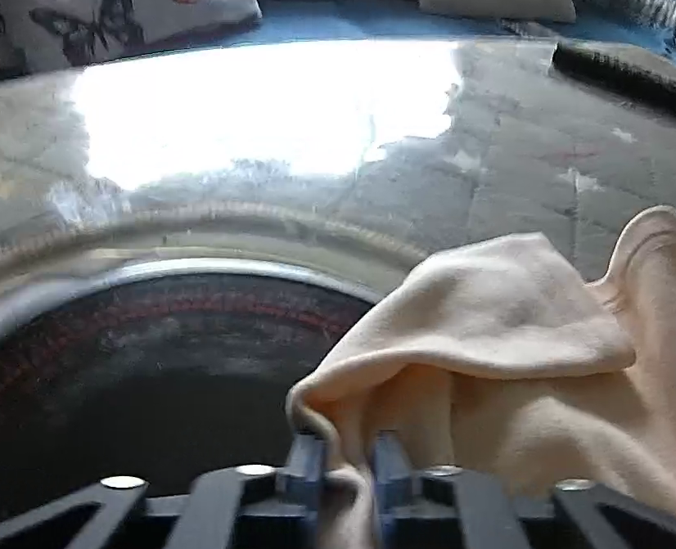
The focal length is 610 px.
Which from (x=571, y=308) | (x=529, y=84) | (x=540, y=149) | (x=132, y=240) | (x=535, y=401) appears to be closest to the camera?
(x=535, y=401)

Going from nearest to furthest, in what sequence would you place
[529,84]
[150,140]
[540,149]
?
[150,140], [540,149], [529,84]

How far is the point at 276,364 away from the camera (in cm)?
21.6

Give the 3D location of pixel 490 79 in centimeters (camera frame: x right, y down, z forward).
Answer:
(11.7, -15.1, 44.4)

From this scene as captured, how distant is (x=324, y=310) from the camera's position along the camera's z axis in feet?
0.785

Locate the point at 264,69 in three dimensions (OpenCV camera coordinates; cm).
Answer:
(-5.1, -14.2, 40.5)

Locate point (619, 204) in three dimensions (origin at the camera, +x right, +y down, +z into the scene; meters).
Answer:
(0.164, -0.042, 0.327)

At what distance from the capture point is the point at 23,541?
7.4cm

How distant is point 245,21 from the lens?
1.388 meters

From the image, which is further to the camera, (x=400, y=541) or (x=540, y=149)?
(x=540, y=149)

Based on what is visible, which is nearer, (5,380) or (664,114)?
(5,380)

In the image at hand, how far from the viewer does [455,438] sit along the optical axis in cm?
17.8

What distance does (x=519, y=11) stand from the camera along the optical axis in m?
1.784

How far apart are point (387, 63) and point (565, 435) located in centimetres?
34.1

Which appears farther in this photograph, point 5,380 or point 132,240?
point 132,240

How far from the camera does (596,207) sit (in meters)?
0.322

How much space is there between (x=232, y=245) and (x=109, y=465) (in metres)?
0.115

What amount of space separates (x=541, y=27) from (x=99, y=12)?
1.334 metres

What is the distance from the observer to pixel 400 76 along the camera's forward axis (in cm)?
42.3

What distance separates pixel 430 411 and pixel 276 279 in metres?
0.098

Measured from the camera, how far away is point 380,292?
249 mm

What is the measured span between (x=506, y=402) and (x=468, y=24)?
172.5 centimetres

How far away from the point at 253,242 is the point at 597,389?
0.154m
